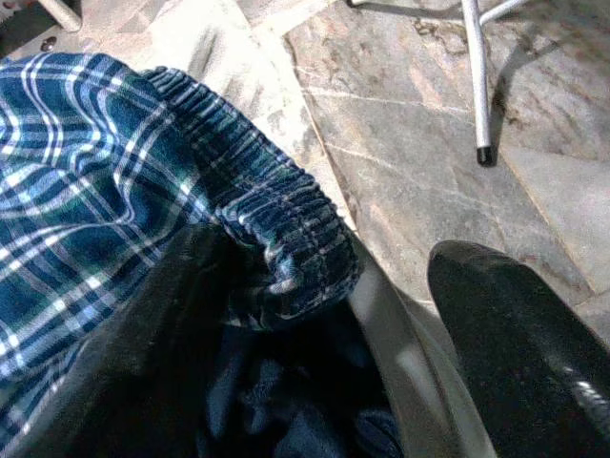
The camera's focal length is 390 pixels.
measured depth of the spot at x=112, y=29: 135.6 cm.
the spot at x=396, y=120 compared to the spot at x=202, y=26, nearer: The spot at x=396, y=120.
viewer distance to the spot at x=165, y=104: 11.5 cm.
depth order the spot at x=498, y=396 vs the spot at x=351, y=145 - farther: The spot at x=351, y=145.
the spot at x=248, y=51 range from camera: 106.4 cm.
